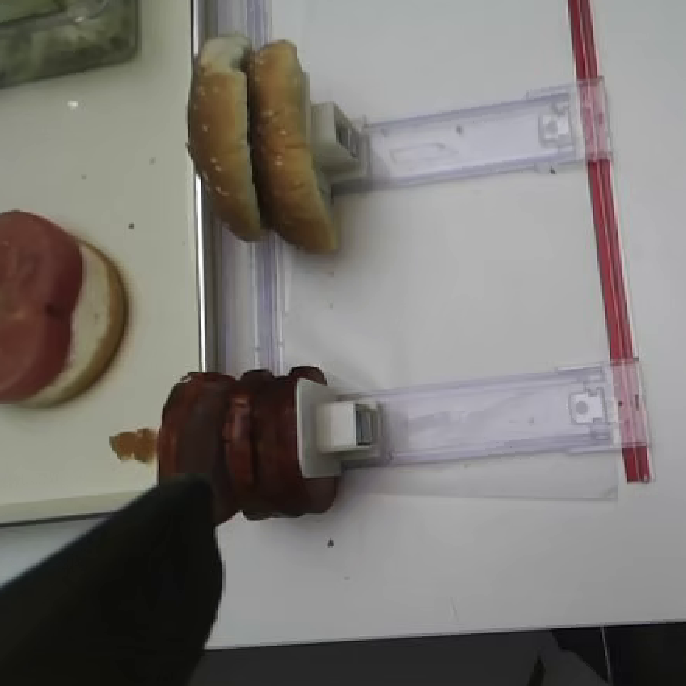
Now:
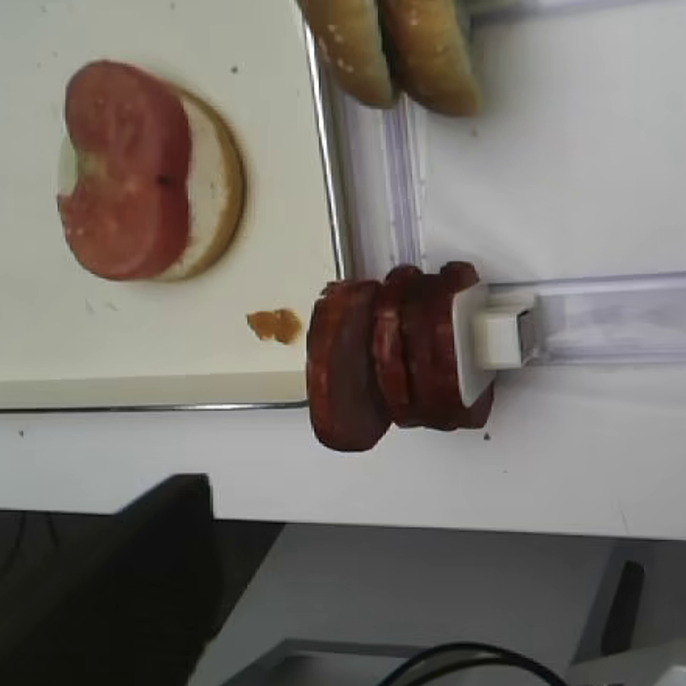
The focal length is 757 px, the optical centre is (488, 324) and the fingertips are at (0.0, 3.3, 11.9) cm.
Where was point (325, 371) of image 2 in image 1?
[176, 435]
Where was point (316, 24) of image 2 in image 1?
[202, 161]
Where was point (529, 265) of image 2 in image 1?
[374, 379]
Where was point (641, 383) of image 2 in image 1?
[469, 478]
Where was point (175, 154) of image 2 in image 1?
[65, 287]
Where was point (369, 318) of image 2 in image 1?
[223, 403]
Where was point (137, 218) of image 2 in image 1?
[20, 343]
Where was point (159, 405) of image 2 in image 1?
[14, 521]
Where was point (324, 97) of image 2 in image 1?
[205, 230]
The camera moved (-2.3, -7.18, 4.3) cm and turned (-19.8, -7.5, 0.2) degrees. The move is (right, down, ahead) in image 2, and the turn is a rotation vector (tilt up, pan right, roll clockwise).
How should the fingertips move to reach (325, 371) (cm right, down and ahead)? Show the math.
Match in image 1: (176, 435)
Lens distortion: small
Corrected for the turn = (176, 435) rotated by (19.8, 7.5, -0.2) degrees = (285, 172)
Parallax in y = 172 - 371 = -199 px
Pixels from centre = 172 - 324 = -152 px
Depth = (focal length * move down - pixels from centre * move ahead) / parallax = (757 * (-7.18) - (-152) * 4.3) / (-199) = (-5435.26 - (-653.6)) / (-199) = -4781.66 / (-199) = 24.0 cm
Right of the camera = (x - centre x) * depth / focal length = (325 - 488) * 24.0 / 757 = -5.2 cm
Down from the camera = (y - centre y) * depth / focal length = (371 - 324) * 24.0 / 757 = 1.5 cm
Offset = (right, down, depth) - fingertips = (-5.2, 1.5, 24.0) - (0.0, 3.3, 11.9) = (-5.2, -1.8, 12.1) cm
Between the fingers? no
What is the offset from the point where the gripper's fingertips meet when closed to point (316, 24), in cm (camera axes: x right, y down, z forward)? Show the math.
Match in image 1: (202, 161)
Lens distortion: small
Corrected for the turn = (202, 161) rotated by (19.8, 7.5, -0.2) degrees = (277, -132)
Parallax in y = -132 - 24 = -156 px
Pixels from centre = -132 - 324 = -456 px
Depth = (focal length * move down - pixels from centre * move ahead) / parallax = (757 * (-7.18) - (-456) * 4.3) / (-156) = (-5435.26 - (-1960.8)) / (-156) = -3474.46 / (-156) = 22.3 cm
Right of the camera = (x - centre x) * depth / focal length = (316 - 488) * 22.3 / 757 = -5.1 cm
Down from the camera = (y - centre y) * depth / focal length = (24 - 324) * 22.3 / 757 = -8.8 cm
Offset = (right, down, depth) - fingertips = (-5.1, -8.8, 22.3) - (0.0, 3.3, 11.9) = (-5.1, -12.1, 10.4) cm
Between the fingers? no
